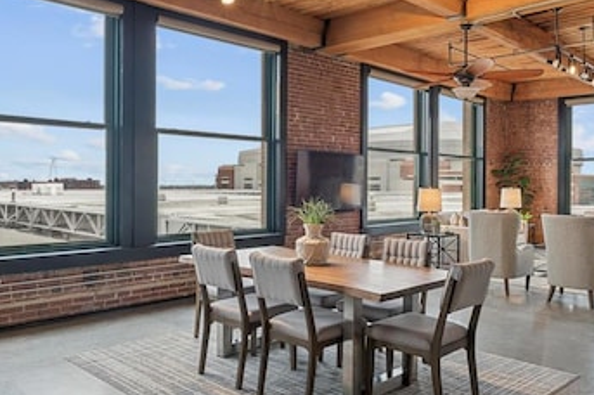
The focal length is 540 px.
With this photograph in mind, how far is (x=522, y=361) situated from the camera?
3.89 meters

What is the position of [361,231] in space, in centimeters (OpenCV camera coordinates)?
(95, 48, 785)

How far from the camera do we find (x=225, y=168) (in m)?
6.54

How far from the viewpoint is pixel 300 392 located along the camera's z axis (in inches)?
134

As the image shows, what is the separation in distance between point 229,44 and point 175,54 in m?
0.73

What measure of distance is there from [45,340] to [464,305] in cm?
335

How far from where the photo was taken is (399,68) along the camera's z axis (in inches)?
317

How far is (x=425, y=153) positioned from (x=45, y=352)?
6.57 meters

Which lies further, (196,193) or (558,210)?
(558,210)

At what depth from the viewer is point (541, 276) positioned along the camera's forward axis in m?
7.29

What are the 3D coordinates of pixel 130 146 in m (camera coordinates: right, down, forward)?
(-1.64, -0.52, 5.50)

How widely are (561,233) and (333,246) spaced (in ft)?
8.82

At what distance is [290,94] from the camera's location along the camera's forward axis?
22.6ft

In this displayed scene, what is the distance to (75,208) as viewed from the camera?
535cm

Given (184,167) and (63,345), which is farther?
(184,167)

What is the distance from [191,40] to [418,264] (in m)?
3.77

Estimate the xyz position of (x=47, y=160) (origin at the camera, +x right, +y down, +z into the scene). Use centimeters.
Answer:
(-228, -35, 515)

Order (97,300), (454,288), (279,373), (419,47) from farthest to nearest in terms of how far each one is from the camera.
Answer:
(419,47), (97,300), (279,373), (454,288)

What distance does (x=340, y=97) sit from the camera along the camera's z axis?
747 centimetres

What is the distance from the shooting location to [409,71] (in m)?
8.12

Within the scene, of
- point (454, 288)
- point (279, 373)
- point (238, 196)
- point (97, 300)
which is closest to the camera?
point (454, 288)

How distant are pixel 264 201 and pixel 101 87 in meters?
2.37

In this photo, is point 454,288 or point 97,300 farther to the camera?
point 97,300
